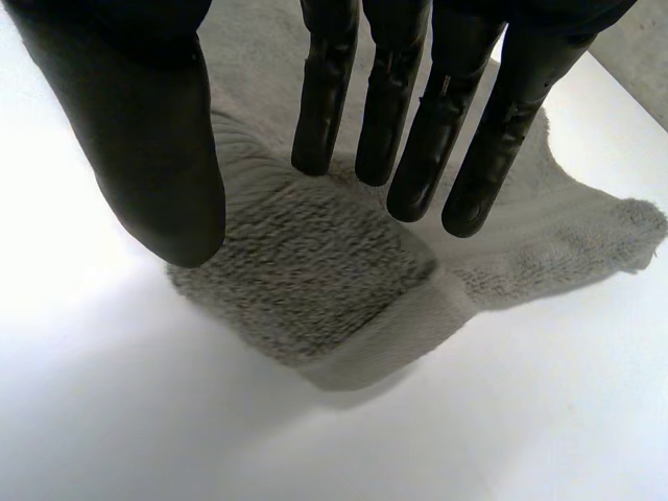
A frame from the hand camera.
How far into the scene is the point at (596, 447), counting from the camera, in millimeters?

approx. 216 millimeters

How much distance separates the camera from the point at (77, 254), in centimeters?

approx. 16.0 centimeters

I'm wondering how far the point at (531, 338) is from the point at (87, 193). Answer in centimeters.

approx. 23.8 centimeters

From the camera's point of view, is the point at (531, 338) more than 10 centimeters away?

yes

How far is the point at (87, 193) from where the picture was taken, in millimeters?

approx. 172 millimeters

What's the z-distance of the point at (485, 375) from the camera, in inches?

approx. 8.3 inches

